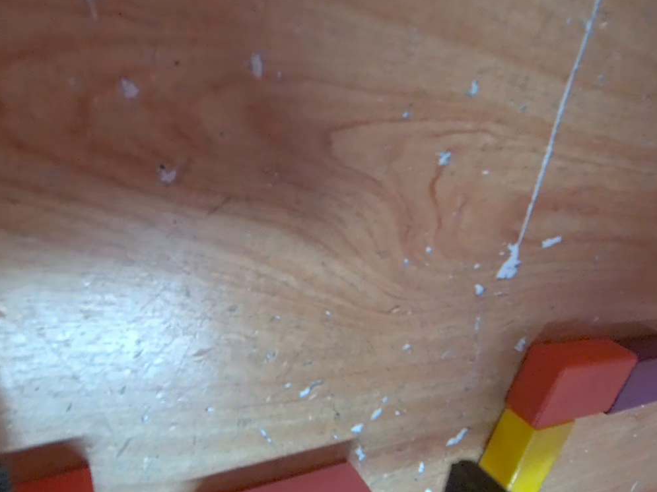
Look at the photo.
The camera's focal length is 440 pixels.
What's the depth of the spot at pixel (312,70) in this frame? No need to be exact.
Answer:
10 cm
What's the depth of the spot at pixel (274,43) in this frame? No need to be exact.
Answer:
9 cm
What's the depth of the spot at pixel (313,202) in this frame? No need to be exact.
Answer:
11 cm
What's the depth of the spot at pixel (326,308) in this frame? No need to be exact.
Answer:
13 cm
What's the depth of the spot at pixel (507,53) in this frame? No need to be exact.
Answer:
13 cm
What's the depth of the spot at pixel (334,327) in this frame? No need to be exact.
Answer:
14 cm
What's the distance from my viewpoint to the spot at pixel (503,407)? No need to be exact.
Answer:
22 cm
If you measured straight from the spot at pixel (313,202) to the spot at pixel (334,327) with a ruler, what would you get? No need to be exact.
Answer:
4 cm
